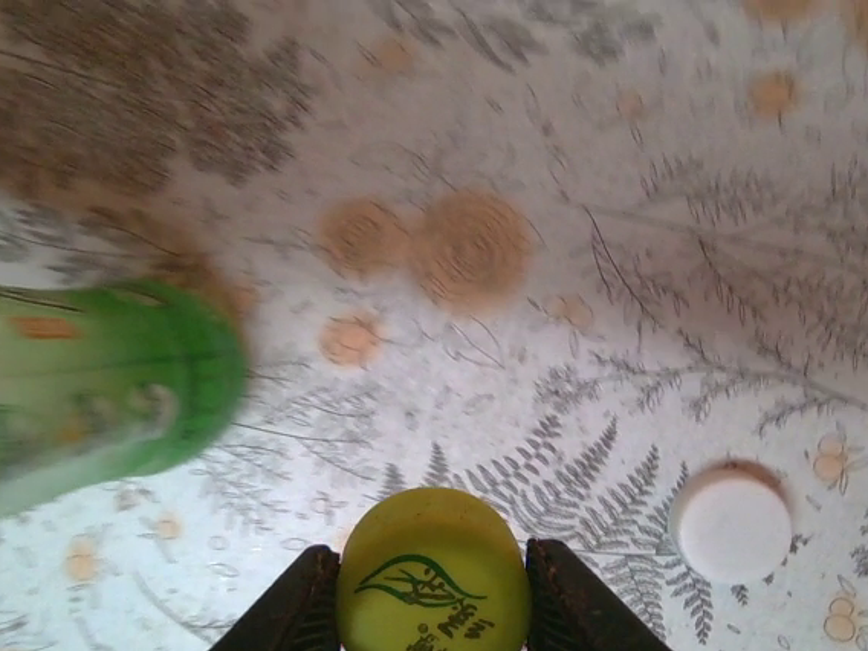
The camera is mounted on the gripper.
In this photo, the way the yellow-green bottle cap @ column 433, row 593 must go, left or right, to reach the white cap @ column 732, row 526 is right.
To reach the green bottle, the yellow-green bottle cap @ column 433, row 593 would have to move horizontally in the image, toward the left.
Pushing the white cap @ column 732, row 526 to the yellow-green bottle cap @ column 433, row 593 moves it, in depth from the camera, closer
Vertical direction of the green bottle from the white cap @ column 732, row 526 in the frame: up
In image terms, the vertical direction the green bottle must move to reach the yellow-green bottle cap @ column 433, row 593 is down.
